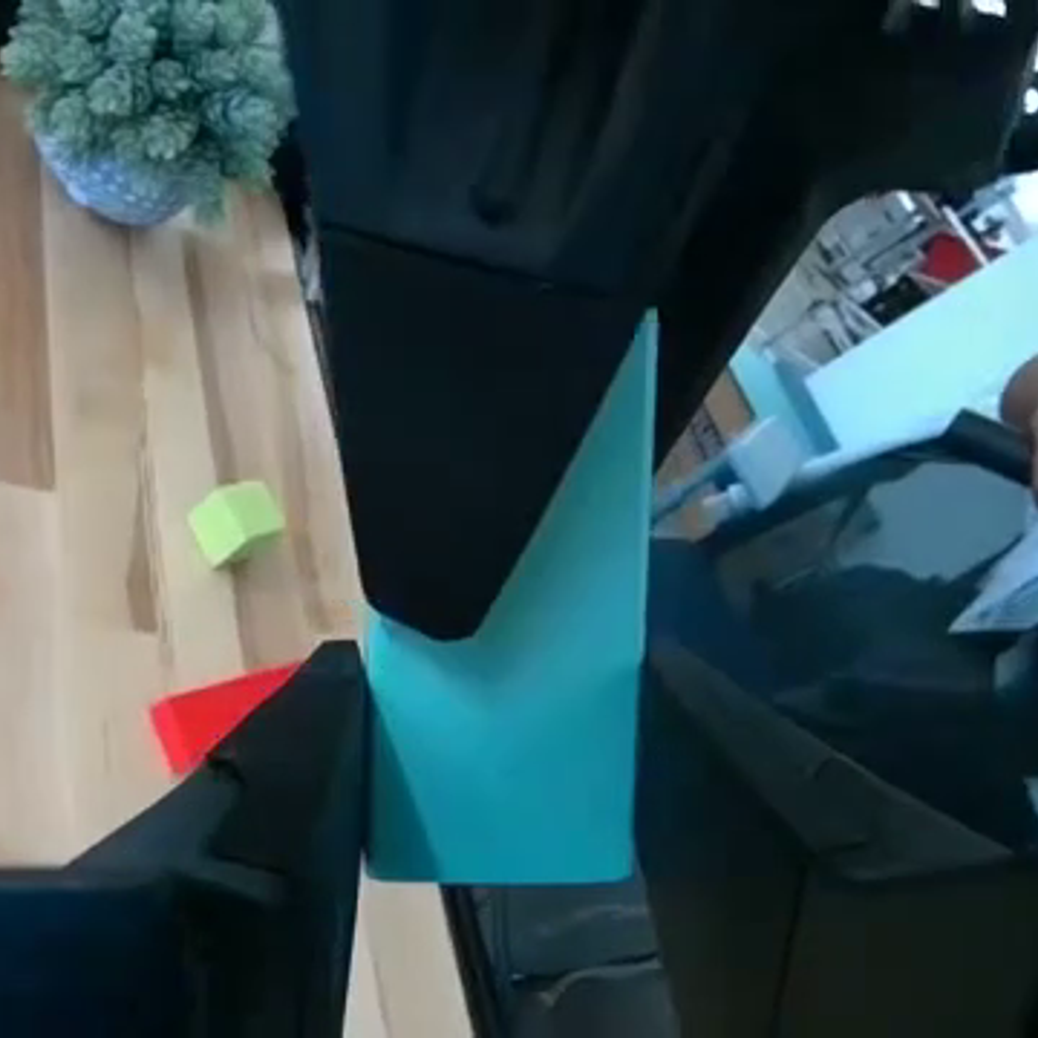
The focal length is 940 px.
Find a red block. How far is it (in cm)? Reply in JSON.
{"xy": [194, 716], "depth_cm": 39.5}
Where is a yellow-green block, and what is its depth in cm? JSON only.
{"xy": [234, 520], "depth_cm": 45.1}
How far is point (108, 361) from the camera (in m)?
0.48
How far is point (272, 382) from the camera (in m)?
0.57
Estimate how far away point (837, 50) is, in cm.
10.6
